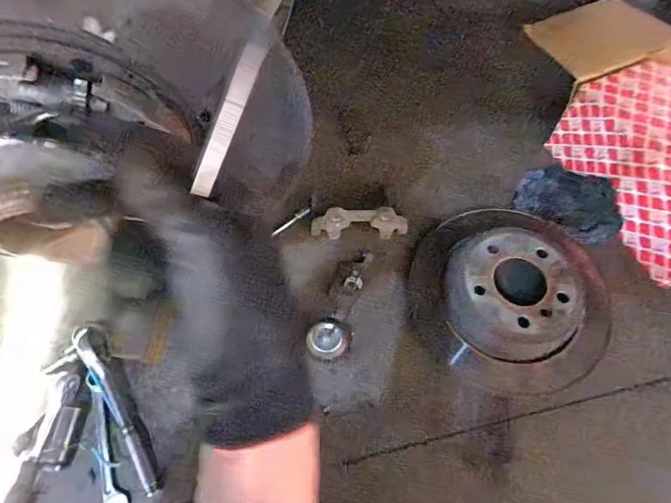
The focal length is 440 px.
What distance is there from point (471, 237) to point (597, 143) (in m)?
0.269

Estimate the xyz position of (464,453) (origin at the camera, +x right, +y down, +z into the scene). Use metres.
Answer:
(0.172, 0.270, 0.589)

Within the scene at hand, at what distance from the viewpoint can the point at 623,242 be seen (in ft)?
2.382

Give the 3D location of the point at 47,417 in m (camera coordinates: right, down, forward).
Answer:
(-0.387, 0.224, 0.594)

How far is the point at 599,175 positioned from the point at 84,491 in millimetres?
886

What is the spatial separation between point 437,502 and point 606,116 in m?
0.610

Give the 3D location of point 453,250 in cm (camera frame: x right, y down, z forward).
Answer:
(18.0, -0.2, 67.6)

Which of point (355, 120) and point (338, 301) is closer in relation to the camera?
point (338, 301)

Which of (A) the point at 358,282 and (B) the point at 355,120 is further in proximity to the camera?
(B) the point at 355,120

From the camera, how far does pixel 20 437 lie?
0.597 m

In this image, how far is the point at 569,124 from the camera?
0.749 m

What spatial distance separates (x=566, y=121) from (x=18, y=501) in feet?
3.215

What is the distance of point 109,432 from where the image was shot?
59.4 centimetres

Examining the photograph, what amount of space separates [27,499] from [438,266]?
632 mm

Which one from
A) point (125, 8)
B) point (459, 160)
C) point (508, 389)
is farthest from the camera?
point (459, 160)

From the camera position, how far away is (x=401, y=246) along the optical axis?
0.696 meters

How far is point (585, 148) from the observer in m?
0.739

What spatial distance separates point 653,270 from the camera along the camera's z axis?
700 mm

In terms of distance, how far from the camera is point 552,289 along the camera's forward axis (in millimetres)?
615

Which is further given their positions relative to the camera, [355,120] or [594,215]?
[355,120]

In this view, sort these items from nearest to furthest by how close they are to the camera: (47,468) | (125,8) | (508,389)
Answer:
(125,8) → (47,468) → (508,389)

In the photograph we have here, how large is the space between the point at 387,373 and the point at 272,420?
464 millimetres

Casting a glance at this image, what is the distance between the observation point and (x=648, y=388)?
0.598 meters
